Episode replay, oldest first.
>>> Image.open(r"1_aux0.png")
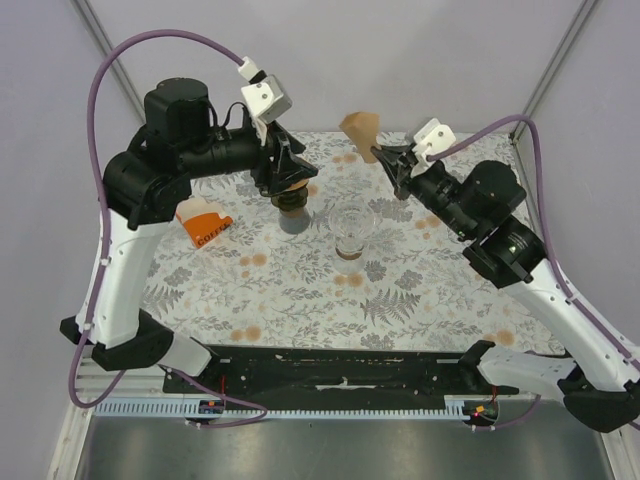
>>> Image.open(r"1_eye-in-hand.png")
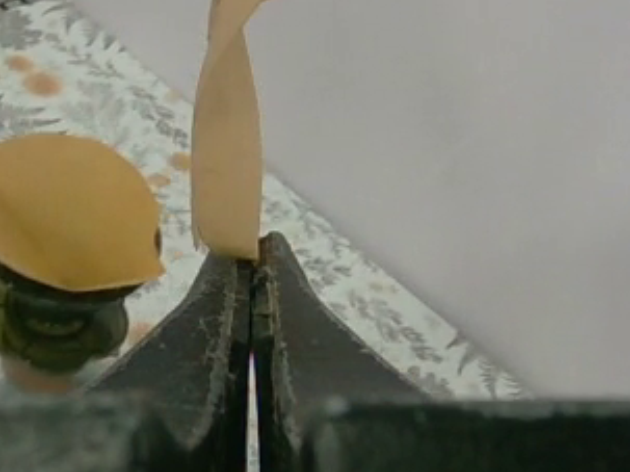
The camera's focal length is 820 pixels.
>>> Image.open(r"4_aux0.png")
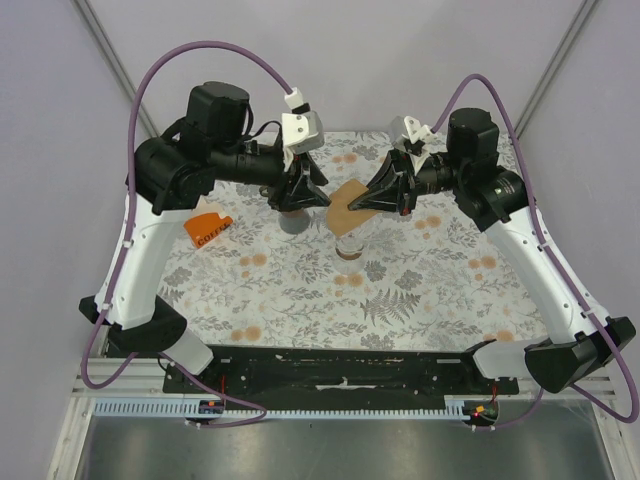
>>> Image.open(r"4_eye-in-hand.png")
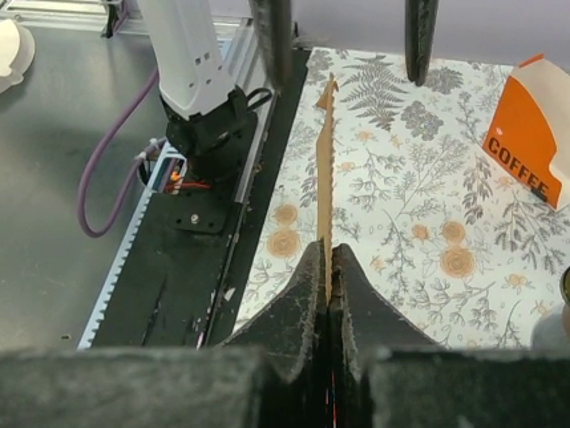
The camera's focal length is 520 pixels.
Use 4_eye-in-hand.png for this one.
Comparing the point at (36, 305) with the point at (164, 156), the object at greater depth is the point at (164, 156).
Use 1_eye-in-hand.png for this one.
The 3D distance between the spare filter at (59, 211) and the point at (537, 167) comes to 39.6 cm.
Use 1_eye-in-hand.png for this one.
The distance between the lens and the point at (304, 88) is 79.1 cm.
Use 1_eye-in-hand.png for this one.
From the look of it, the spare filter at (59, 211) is 47.1 cm from the camera.
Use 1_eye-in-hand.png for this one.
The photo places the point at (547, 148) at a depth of 66.8 cm.
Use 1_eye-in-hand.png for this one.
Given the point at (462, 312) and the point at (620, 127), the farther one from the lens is the point at (462, 312).
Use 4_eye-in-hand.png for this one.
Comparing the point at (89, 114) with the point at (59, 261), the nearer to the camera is the point at (59, 261).
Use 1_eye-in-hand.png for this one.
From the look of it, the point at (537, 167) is 68.1 cm from the camera.
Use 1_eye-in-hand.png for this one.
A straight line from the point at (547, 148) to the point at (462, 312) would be 20.0 cm long.
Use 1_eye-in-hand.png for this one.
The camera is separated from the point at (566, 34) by 61.6 cm.
